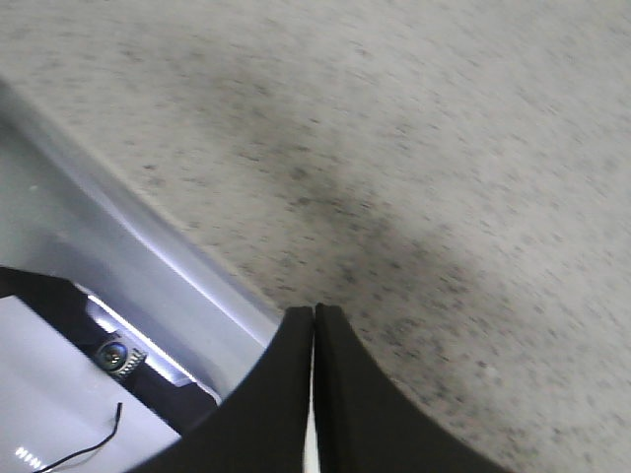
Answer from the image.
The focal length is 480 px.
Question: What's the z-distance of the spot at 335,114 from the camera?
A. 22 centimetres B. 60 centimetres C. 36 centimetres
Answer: A.

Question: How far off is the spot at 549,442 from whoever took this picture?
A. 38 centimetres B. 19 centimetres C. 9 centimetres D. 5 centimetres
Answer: B.

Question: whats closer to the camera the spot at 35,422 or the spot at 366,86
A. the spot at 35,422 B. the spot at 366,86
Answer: B.

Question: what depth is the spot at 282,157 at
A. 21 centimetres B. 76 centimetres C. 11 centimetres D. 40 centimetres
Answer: A.

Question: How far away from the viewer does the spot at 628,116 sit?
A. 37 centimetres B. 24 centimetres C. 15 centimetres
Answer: B.

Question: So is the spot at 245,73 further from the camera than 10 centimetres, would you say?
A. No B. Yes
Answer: B.

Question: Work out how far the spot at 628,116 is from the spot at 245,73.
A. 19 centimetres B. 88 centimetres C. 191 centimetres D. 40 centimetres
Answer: A.

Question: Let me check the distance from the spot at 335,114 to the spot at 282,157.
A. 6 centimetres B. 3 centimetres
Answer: B.

